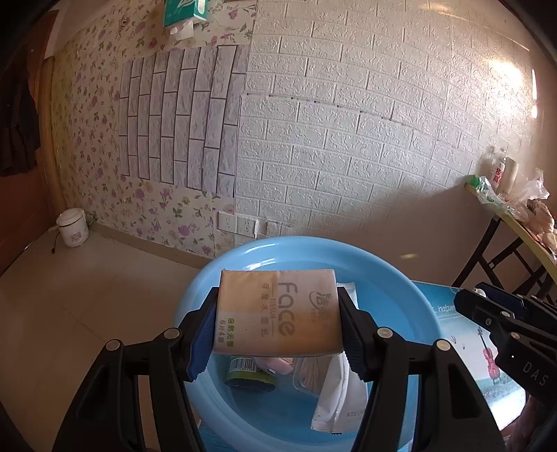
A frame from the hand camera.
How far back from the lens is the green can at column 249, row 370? Roughly 16.4 cm.
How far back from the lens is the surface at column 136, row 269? Roughly 102.2 cm.
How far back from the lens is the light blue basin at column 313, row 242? Roughly 27.0 cm.
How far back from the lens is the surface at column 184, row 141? Roughly 73.0 cm.
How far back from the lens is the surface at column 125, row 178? Roughly 87.5 cm.
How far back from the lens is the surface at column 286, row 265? Roughly 26.4 cm.
